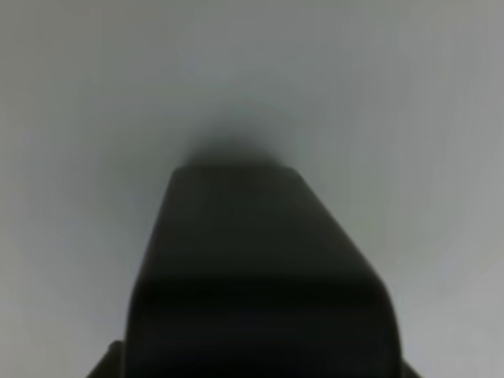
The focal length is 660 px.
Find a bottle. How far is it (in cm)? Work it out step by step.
Pixel: (261, 309)
Edges: (130, 309), (391, 309)
Span in the image = 391 - 130 = 261 px
Actual span ≈ 3.3 cm
Distance = focal length * actual span / span in the image = 660 * 3.3 / 261 = 8.3 cm
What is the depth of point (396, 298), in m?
0.179
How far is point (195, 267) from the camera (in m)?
0.088
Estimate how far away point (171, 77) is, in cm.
16.1
